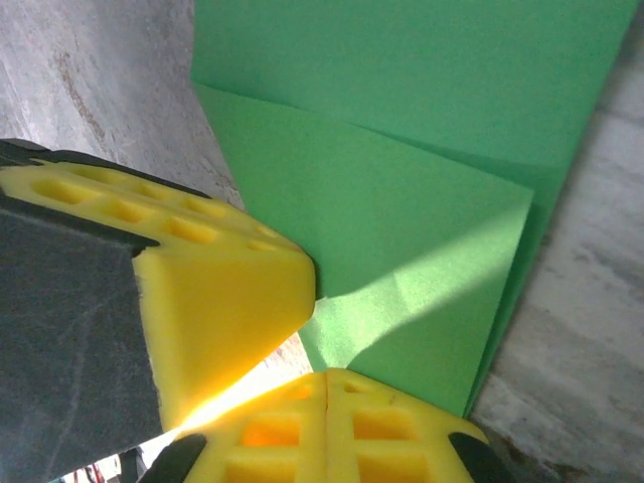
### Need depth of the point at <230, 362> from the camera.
76 millimetres

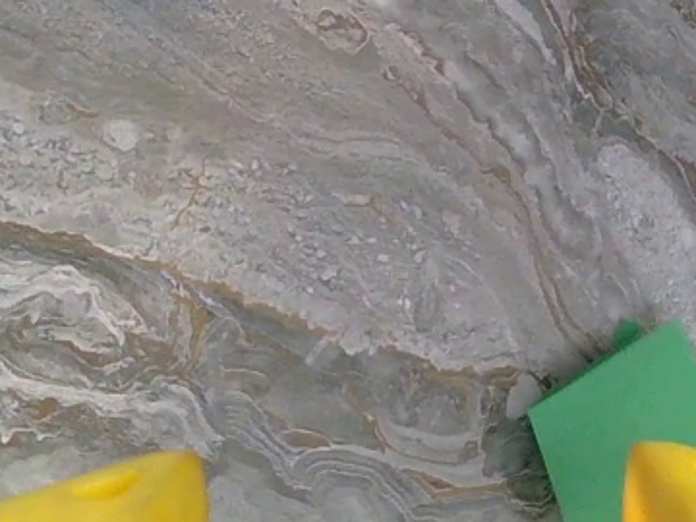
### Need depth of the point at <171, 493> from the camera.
85 millimetres

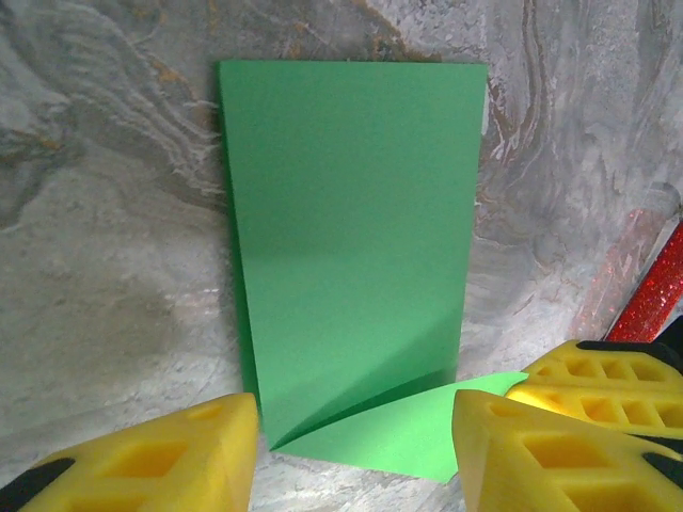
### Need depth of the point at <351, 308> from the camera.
129 millimetres

